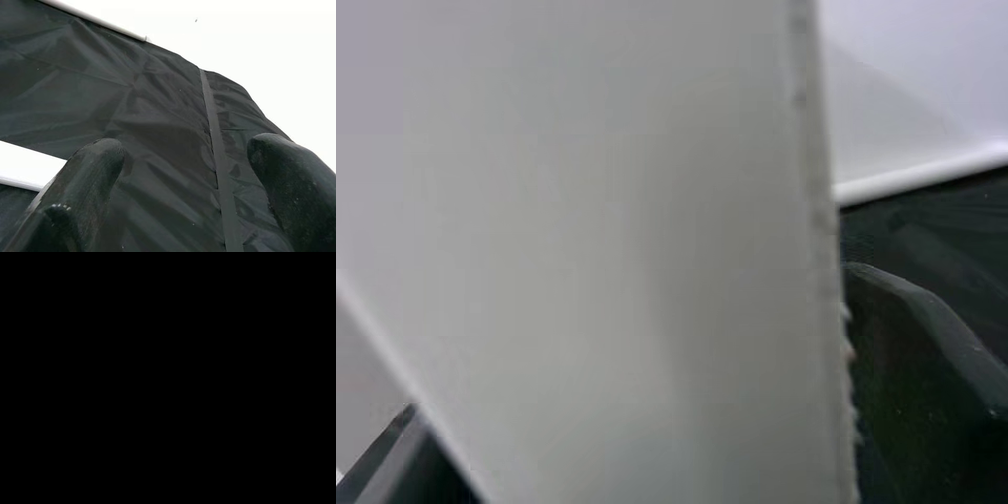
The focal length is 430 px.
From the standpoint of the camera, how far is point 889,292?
71 millimetres
